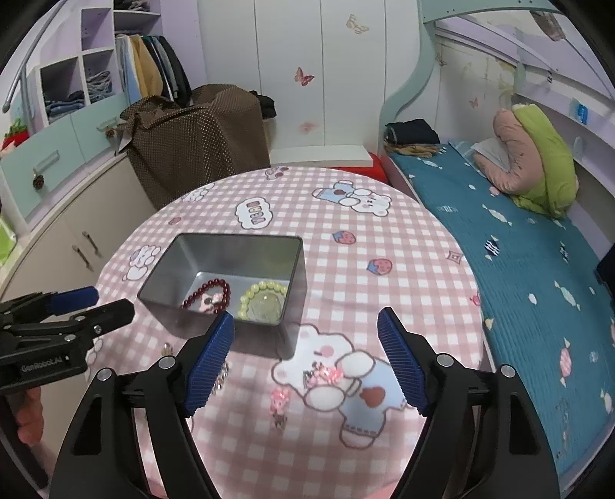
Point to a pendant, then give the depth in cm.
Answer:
(263, 299), 24.5 cm

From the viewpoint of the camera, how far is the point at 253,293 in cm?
25.7

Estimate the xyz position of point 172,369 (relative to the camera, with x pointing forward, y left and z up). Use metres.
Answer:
(0.066, 0.045, -0.039)

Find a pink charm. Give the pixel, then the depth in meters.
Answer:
(218,298), 0.247 meters

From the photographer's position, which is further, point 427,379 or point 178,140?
point 178,140

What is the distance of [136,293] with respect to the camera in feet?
0.892

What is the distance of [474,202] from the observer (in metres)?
0.878

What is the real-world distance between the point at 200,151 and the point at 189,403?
0.926m

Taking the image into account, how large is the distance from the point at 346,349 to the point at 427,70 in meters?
1.724

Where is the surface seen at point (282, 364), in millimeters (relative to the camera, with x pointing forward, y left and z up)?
(202, 19, -100)

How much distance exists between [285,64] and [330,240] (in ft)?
4.718

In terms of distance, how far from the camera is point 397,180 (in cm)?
120.8

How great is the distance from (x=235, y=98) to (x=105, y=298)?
1.001 m

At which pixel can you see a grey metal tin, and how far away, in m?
[161, 265], 0.217 m

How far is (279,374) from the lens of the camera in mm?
195

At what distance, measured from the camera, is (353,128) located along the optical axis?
1.439 meters

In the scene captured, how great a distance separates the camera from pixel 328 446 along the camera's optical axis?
14.3 cm

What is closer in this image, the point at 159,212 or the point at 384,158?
the point at 159,212

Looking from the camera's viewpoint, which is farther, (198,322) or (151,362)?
(151,362)

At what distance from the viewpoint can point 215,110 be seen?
0.738m
